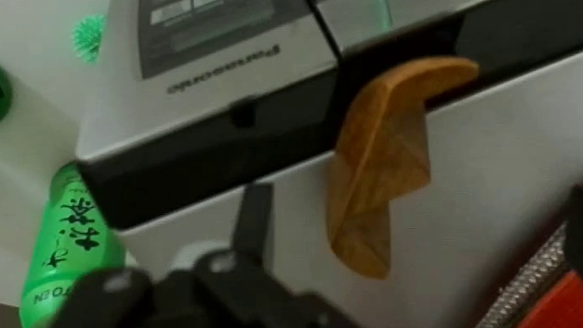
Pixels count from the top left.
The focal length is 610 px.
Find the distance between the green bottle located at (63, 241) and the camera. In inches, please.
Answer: 17.9 inches
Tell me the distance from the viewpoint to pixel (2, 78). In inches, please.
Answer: 18.8 inches
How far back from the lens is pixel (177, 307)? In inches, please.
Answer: 4.5 inches
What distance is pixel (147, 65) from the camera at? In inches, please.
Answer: 9.0 inches
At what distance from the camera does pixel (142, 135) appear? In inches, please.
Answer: 7.4 inches
